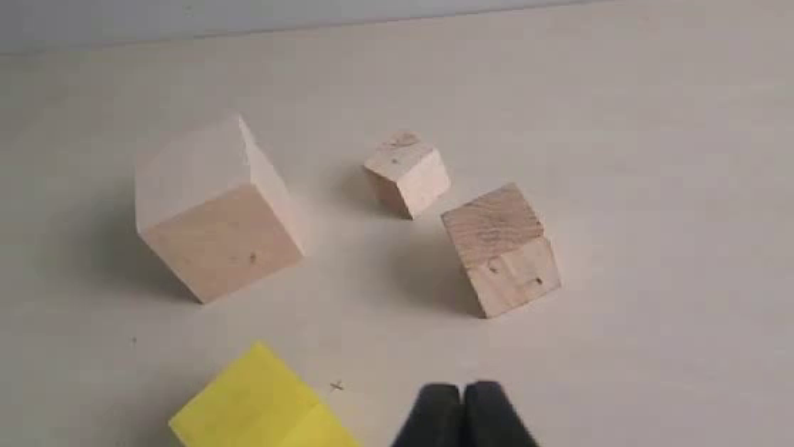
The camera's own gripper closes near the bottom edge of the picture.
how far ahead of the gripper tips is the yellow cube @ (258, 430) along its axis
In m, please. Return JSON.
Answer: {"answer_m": 0.184}
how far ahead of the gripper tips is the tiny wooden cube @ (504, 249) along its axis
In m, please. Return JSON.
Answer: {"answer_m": 0.256}
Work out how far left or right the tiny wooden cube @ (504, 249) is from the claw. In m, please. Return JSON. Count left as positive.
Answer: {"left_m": -0.030}
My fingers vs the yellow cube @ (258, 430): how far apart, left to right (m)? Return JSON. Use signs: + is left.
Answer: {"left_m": 0.092}
